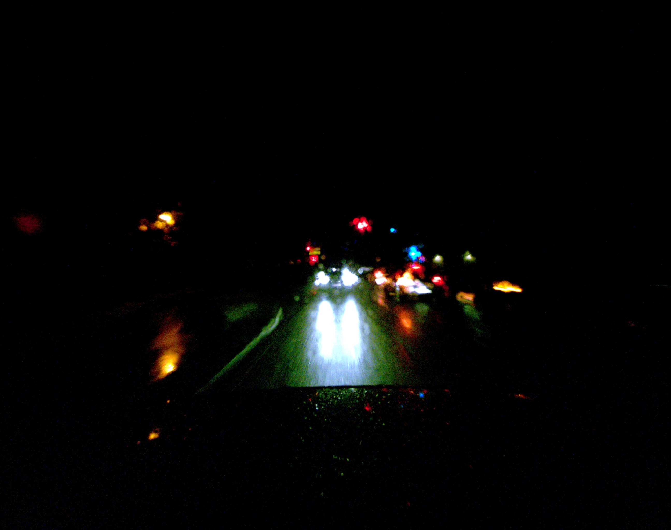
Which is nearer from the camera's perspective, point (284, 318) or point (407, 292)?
point (284, 318)

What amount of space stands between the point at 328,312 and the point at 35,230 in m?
26.8

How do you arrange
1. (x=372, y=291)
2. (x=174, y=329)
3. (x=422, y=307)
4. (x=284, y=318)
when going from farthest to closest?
1. (x=372, y=291)
2. (x=422, y=307)
3. (x=284, y=318)
4. (x=174, y=329)

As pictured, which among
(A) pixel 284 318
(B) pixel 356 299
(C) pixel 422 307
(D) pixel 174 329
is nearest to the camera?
(D) pixel 174 329

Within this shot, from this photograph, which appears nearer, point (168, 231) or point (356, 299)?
point (356, 299)

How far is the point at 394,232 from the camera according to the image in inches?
1057

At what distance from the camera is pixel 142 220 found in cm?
6882

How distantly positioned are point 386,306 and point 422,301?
138 cm

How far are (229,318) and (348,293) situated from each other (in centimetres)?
809

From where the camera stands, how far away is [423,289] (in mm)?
9086

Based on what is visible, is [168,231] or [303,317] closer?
[303,317]

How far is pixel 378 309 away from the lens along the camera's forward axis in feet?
28.7

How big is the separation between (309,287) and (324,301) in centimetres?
804

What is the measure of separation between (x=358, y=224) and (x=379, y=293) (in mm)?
14395

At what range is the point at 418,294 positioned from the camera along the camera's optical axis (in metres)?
9.06

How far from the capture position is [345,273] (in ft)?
46.8

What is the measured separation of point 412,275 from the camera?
30.2ft

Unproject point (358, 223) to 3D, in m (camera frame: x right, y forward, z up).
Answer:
(2.50, 26.53, 4.99)

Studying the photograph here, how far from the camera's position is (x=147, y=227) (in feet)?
234

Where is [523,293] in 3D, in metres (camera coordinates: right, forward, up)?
(2.54, 3.20, -0.35)

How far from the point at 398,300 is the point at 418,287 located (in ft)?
3.26

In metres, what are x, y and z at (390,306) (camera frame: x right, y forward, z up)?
(2.11, 9.22, -1.52)

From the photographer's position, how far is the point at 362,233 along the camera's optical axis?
26658 mm
